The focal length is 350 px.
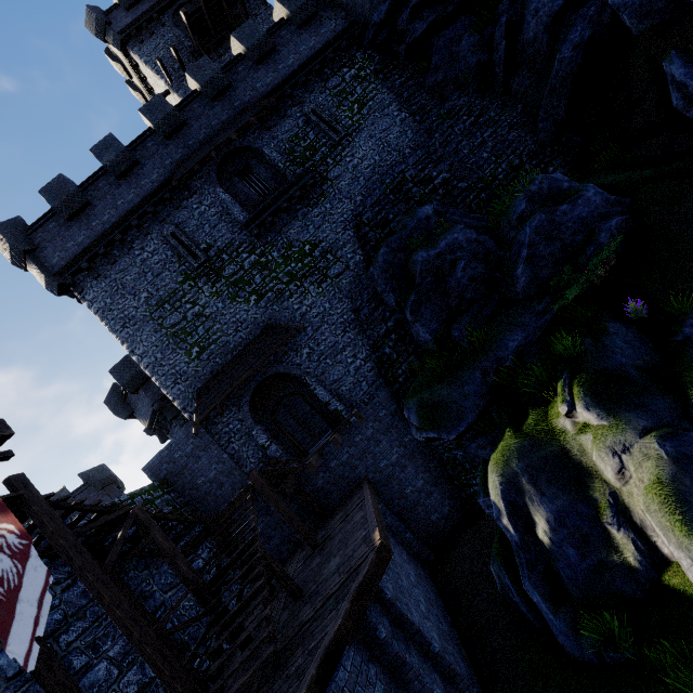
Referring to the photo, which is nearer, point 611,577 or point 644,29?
point 611,577

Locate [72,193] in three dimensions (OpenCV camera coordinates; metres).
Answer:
(-12.68, -7.07, 16.00)

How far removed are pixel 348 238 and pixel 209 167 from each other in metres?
7.83

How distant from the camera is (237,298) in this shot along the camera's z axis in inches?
634

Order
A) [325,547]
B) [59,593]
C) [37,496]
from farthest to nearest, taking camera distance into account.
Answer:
[325,547] > [59,593] > [37,496]

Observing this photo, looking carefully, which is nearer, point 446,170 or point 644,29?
point 644,29

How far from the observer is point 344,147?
1728cm

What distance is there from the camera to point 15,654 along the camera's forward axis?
14.9ft

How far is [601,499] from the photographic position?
7.04 m

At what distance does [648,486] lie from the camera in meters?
6.22

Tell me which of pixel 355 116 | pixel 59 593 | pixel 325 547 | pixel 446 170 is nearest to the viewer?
pixel 59 593

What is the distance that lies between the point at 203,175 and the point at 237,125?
2.91 metres

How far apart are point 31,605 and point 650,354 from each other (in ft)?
40.0

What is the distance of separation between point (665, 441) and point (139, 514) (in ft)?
39.6

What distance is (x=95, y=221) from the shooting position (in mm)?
16312

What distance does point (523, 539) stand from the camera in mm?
7598

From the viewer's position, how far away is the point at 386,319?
49.8 feet

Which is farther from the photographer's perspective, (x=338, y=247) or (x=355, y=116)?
(x=355, y=116)

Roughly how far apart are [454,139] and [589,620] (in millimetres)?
18402

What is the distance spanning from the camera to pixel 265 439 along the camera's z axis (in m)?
14.9

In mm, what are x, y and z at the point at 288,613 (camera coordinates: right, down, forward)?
(-1503, 6927, 8992)

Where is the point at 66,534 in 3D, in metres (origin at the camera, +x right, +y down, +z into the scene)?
(-5.76, 3.86, 7.12)

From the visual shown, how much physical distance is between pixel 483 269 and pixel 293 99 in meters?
13.6
